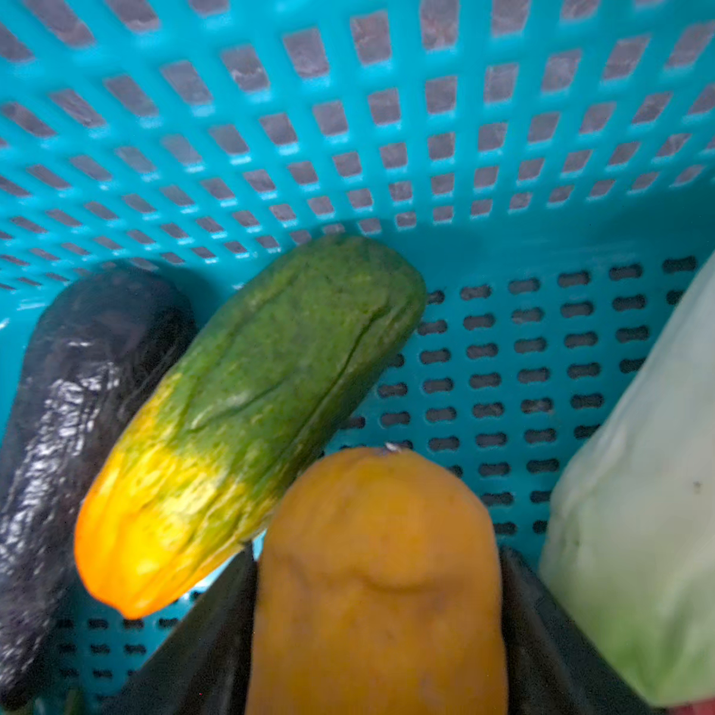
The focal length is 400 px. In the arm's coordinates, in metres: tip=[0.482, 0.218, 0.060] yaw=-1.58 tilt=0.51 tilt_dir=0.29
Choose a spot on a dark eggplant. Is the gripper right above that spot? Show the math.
Dark eggplant: at (112, 333)
Spot straight below the gripper: (370, 573)
Gap right in the picture ≈ -0.075 m
Gap up in the picture ≈ 0.054 m
Picture right, in the arm's axes = (cos(yaw), sin(yaw)) = (cos(-1.58), sin(-1.58)) = (-0.009, -1.000)
Picture up, in the arm's axes = (-sin(yaw), cos(yaw)) = (1.000, -0.009)
Move = gap right · picture right + gap up · picture up = -0.075 · (-0.009, -1.000) + 0.054 · (1.000, -0.009) = (0.055, 0.075) m
New position = tip + move = (0.482, 0.218) + (0.055, 0.075) = (0.537, 0.293) m
Distance to move = √(0.055² + 0.075²) = 0.093 m
Lined up (within 0.02 m)? 0.093 ≥ 0.02, so no
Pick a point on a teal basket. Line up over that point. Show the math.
Teal basket: at (553, 145)
Spot straight below the gripper: (370, 573)
Gap right in the picture ≈ 0.041 m
Gap up in the picture ≈ 0.091 m
Picture right, in the arm's axes = (cos(yaw), sin(yaw)) = (cos(-1.58), sin(-1.58)) = (-0.009, -1.000)
Picture up, in the arm's axes = (-sin(yaw), cos(yaw)) = (1.000, -0.009)
Move = gap right · picture right + gap up · picture up = 0.041 · (-0.009, -1.000) + 0.091 · (1.000, -0.009) = (0.091, -0.042) m
New position = tip + move = (0.482, 0.218) + (0.091, -0.042) = (0.573, 0.176) m
Distance to move = √(0.091² + (-0.042)²) = 0.100 m
Lined up before moving (within 0.02 m)? 0.100 ≥ 0.02, so no
